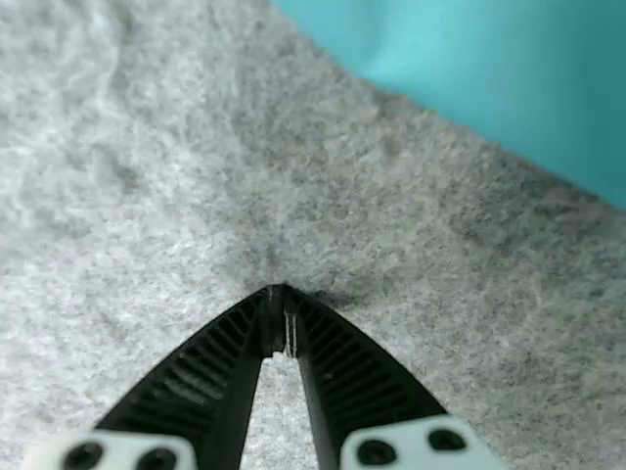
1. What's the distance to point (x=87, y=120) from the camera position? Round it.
4 in
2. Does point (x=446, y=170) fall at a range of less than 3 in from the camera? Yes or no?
No
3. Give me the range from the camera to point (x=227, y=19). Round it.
4 in
